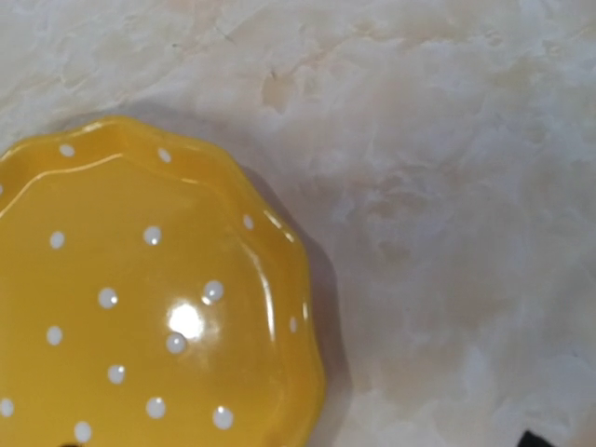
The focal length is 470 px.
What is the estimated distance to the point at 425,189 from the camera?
19.5 cm

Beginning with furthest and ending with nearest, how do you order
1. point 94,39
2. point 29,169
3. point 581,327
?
point 94,39
point 29,169
point 581,327

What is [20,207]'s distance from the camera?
0.667ft

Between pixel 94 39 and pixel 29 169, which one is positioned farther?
pixel 94 39

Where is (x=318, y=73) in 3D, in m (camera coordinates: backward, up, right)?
(-0.215, 0.070, 0.012)

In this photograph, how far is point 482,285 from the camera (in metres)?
0.181

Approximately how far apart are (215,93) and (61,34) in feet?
0.354

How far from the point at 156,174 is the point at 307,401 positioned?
0.111m

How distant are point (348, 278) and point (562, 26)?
0.544ft

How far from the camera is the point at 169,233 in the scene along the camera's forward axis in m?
0.192

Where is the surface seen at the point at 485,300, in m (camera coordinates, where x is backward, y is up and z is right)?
(-0.180, -0.030, 0.076)

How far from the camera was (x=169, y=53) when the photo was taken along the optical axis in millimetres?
229

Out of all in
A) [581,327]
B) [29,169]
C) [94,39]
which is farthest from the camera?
[94,39]

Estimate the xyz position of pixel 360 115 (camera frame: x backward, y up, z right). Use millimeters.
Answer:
(-207, 48, 30)

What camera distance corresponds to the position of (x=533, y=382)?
0.169 metres

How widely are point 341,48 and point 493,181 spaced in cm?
9.3

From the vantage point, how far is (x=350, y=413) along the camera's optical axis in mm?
175

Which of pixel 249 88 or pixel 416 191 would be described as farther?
pixel 249 88

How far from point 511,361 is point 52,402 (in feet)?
0.614

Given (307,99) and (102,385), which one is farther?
(307,99)

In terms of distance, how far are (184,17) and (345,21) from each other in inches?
3.30

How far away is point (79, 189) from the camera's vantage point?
0.202 metres

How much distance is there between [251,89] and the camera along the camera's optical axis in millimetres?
217
